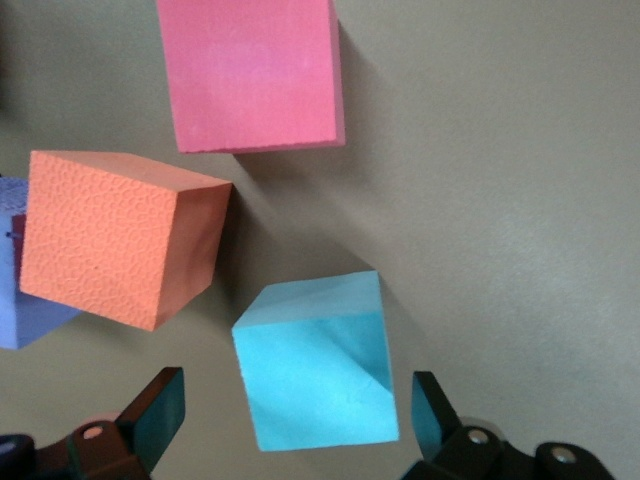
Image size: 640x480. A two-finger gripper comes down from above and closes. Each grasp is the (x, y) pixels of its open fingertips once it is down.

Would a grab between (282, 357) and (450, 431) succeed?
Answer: No

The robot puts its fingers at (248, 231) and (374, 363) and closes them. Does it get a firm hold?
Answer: No

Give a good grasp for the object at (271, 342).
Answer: [[237, 314], [405, 395]]

